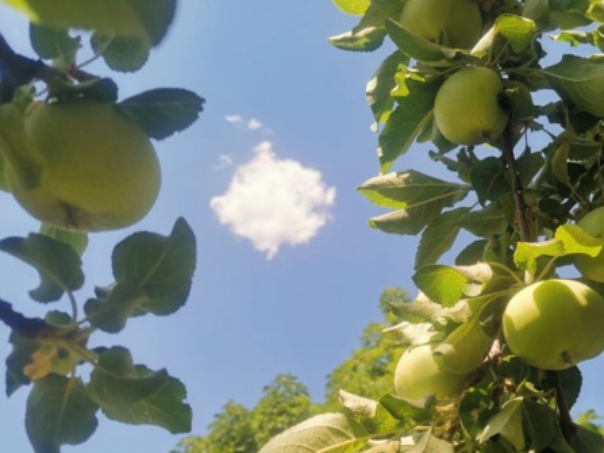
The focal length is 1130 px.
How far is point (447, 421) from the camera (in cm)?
73.8
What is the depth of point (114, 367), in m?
0.512
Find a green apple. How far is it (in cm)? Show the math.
Position in the image: (87, 167)
Opposite edges: (27, 139), (157, 196)
Apparent span = √((157 − 27)² + (196 − 139)²) = 142 px
Actual span ≈ 6.3 cm
Distance from the camera = focal length × actual span ÷ apparent span = 1130 × 6.3 ÷ 142 = 50.1 cm
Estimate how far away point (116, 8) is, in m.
0.395
